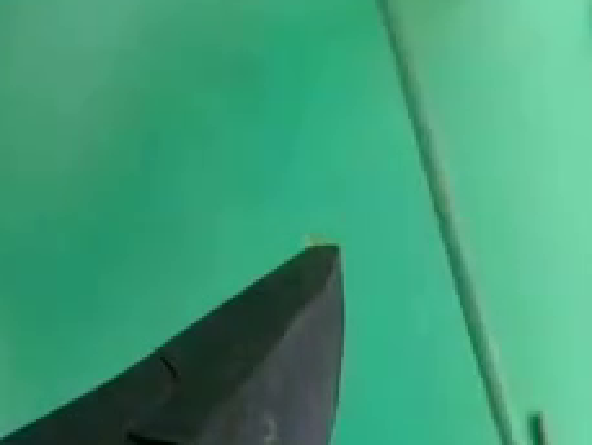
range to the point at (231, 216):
31.6 centimetres.
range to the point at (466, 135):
40.5 centimetres.
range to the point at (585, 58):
49.1 centimetres.
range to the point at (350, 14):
38.4 centimetres.
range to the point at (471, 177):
39.8 centimetres.
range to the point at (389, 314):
34.4 centimetres.
